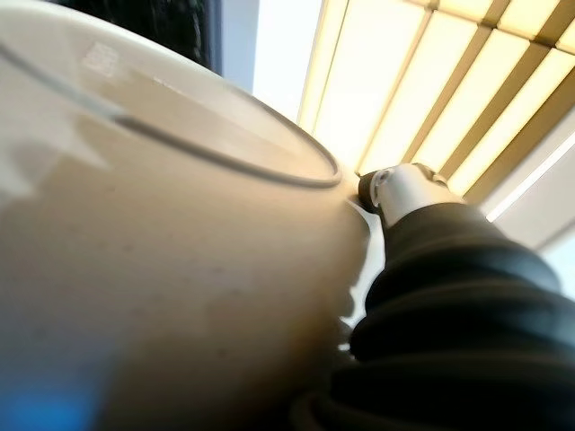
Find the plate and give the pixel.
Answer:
[162,270]

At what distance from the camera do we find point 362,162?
1124 millimetres
